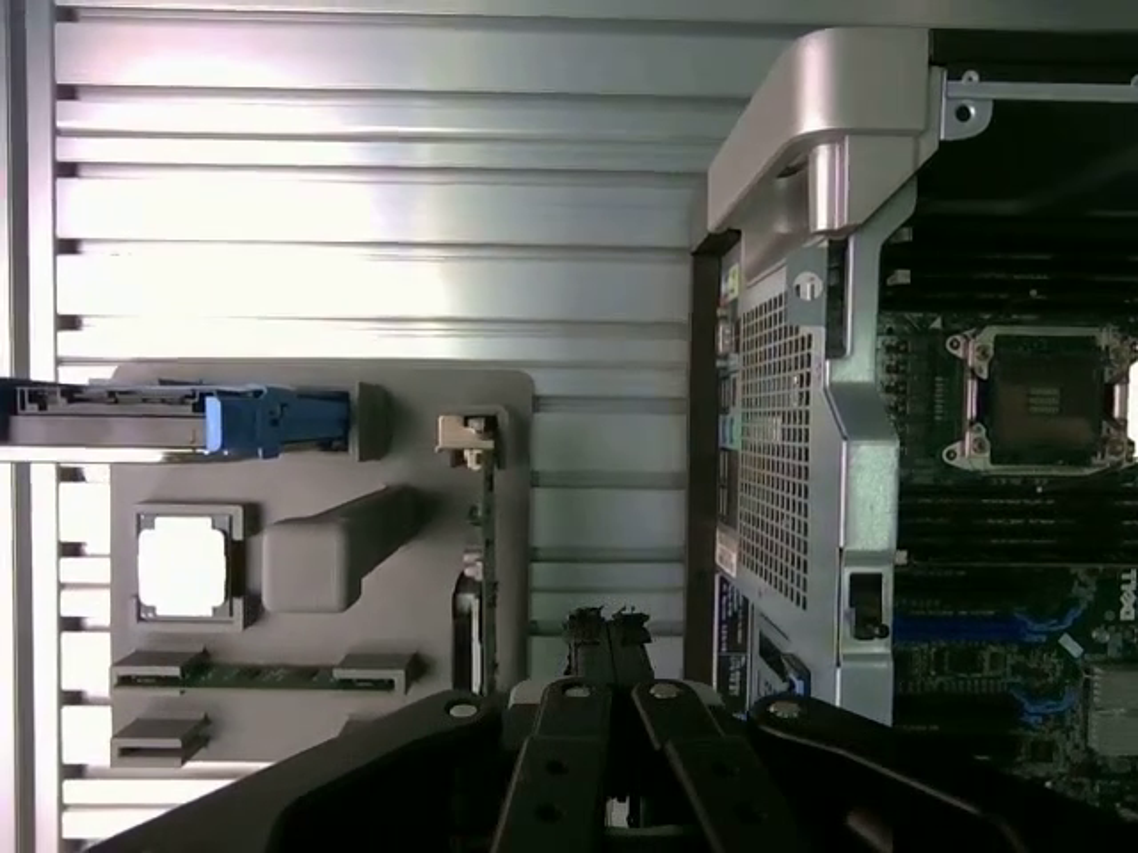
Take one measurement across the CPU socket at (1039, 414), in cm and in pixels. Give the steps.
Real size ≈ 7.6 cm
Edges: (1037, 476), (1042, 327)
Apparent size = √((1042 − 1037)² + (476 − 327)²) = 149 px
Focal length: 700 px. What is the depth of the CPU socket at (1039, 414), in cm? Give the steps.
Depth = focal length × real size / apparent size = 700 × 7.6 / 149 = 35.7 cm
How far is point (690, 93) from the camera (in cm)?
35.8
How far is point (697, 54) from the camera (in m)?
0.357
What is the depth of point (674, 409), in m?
0.365
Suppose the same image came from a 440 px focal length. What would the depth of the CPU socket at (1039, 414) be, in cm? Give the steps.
Depth = focal length × real size / apparent size = 440 × 7.6 / 149 = 22.4 cm
